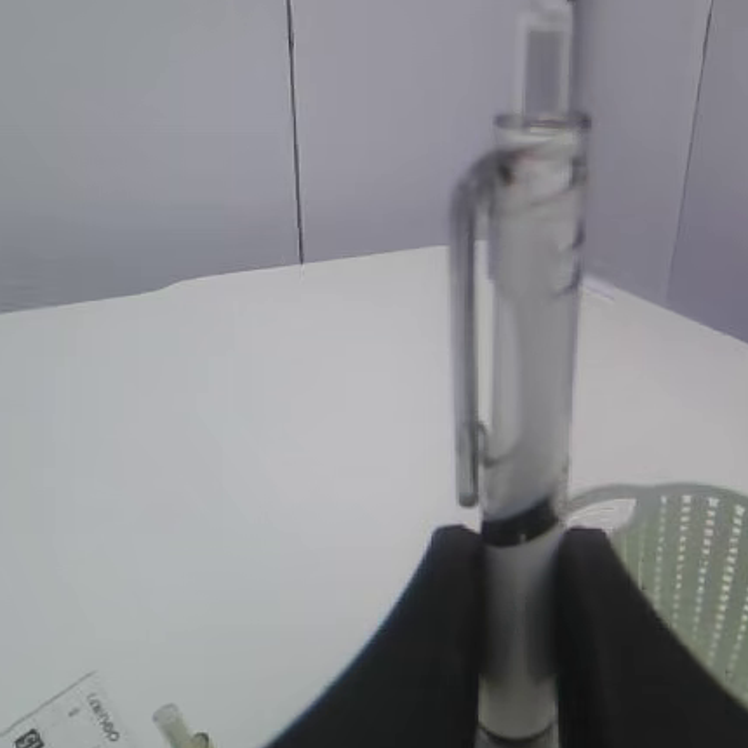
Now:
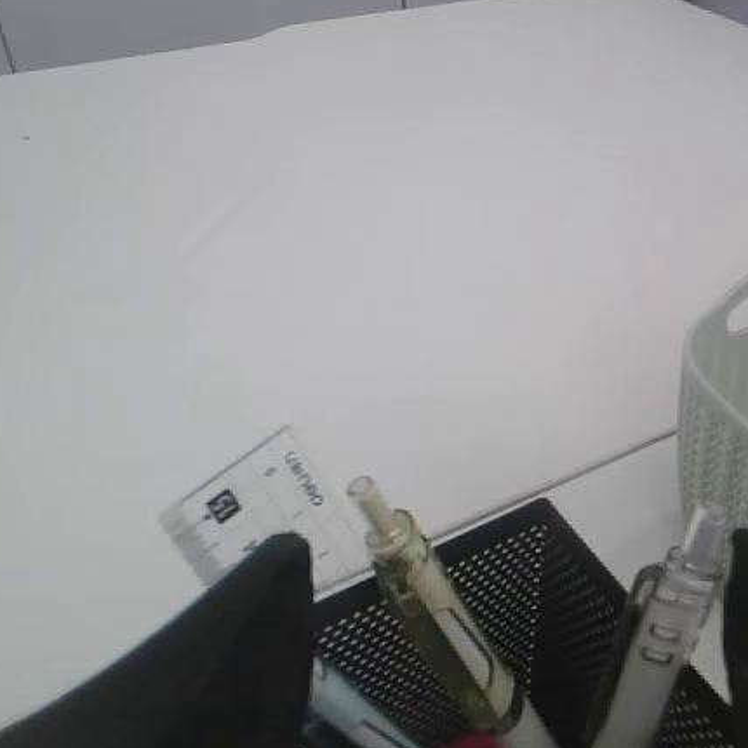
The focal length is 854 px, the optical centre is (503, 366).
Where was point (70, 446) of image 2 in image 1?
out of view
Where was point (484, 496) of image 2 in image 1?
hidden
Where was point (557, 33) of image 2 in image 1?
[432, 287]
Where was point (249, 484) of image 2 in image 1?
[53, 724]
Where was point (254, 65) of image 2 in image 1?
[149, 316]
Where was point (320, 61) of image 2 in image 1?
[212, 313]
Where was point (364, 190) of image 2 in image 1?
[239, 433]
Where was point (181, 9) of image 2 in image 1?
[84, 267]
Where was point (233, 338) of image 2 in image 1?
[93, 581]
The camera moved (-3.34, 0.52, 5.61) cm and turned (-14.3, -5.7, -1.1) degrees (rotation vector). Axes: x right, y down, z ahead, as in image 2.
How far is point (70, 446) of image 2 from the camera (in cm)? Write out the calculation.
In image 1: out of view, so can't triangulate
Depth ~ 35.2 cm
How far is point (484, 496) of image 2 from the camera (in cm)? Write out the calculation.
In image 1: hidden, so can't triangulate
Depth ~ 33.7 cm
